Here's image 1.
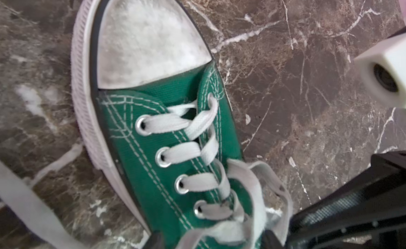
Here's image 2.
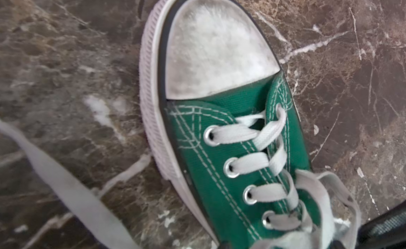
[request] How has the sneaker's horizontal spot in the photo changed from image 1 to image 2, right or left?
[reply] Right.
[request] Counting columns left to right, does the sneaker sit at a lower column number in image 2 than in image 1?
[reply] No.
